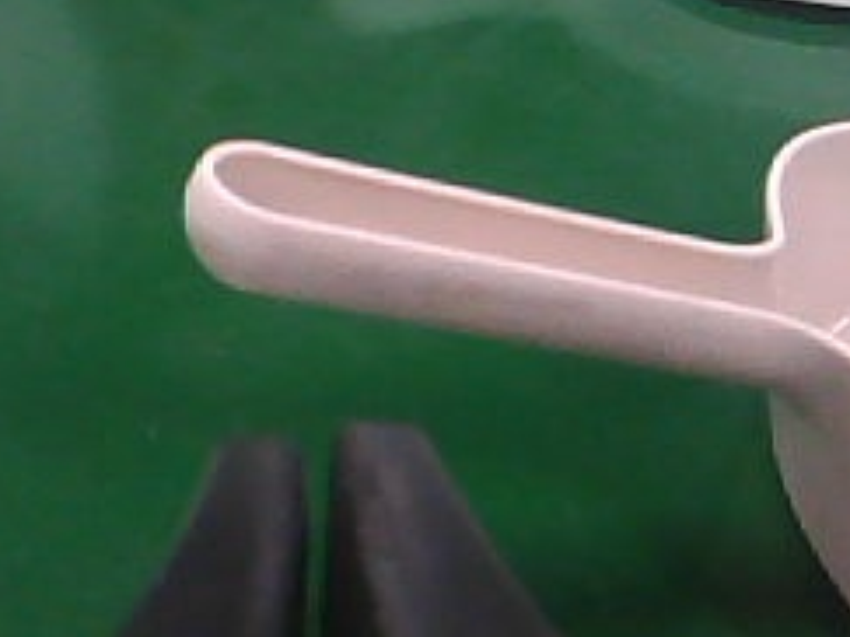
- Looking at this picture, how long is the long handle at pixel (292, 225) (centimetres)? Just the number.
= 11.7
- How far is the long handle at pixel (292, 225) from me, looking through this camera (centimetres)? Just the number.
= 30.2
